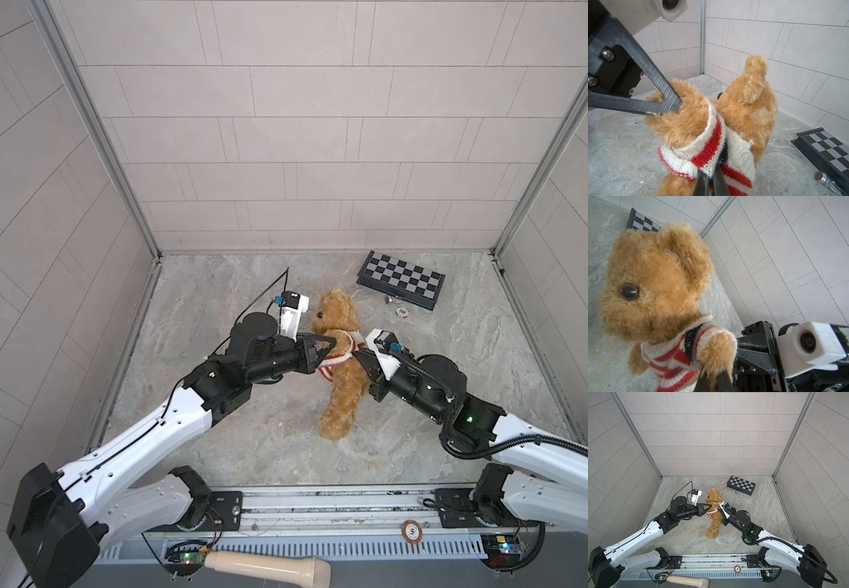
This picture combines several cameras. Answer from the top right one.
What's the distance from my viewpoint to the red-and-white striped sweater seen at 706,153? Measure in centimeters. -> 7.6
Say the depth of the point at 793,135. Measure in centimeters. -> 44.7
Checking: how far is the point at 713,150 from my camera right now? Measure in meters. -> 0.077
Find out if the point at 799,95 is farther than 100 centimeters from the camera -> No
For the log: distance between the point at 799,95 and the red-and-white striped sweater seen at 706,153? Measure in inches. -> 22.6
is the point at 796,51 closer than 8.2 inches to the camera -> No
